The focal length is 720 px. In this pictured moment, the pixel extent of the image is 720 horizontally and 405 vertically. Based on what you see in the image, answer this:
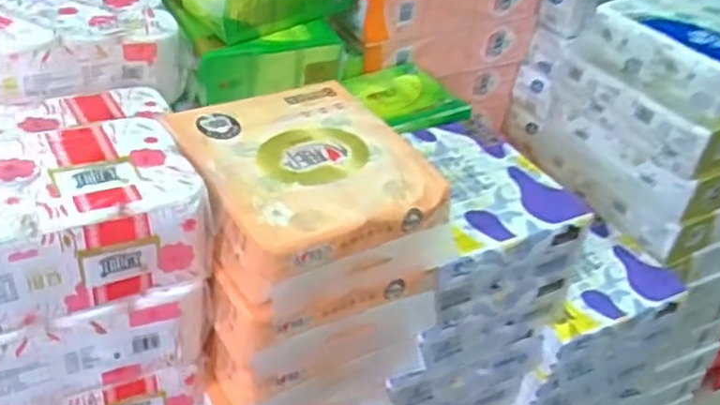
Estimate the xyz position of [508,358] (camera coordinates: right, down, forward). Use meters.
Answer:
(0.229, 0.243, 1.138)

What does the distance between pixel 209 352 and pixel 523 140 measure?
34.68 inches

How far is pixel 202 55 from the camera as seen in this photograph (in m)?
1.043

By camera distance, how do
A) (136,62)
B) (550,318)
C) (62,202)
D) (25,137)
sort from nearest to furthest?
(62,202) → (25,137) → (136,62) → (550,318)

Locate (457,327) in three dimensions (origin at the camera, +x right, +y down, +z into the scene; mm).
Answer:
(132, 173, 1005)

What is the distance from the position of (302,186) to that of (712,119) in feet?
2.376

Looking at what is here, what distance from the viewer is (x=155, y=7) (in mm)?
1046

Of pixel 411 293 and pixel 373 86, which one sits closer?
pixel 411 293

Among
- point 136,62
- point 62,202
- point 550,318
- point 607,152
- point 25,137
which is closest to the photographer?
point 62,202

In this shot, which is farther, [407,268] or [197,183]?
[407,268]

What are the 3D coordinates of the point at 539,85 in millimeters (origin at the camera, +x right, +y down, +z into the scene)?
(337, -220, 1438)

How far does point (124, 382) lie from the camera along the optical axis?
0.807 metres

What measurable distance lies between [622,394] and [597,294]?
249 mm

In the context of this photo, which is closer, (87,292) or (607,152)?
(87,292)

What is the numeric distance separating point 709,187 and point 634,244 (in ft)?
0.486

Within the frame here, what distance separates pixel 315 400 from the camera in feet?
3.043

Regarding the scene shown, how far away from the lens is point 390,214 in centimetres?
81.6

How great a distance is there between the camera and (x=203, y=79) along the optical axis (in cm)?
105.1

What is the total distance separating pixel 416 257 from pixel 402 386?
24.7 cm

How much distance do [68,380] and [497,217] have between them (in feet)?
1.924

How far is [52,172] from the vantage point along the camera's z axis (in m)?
0.711

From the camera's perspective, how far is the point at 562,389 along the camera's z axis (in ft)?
3.880

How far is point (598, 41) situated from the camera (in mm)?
1308
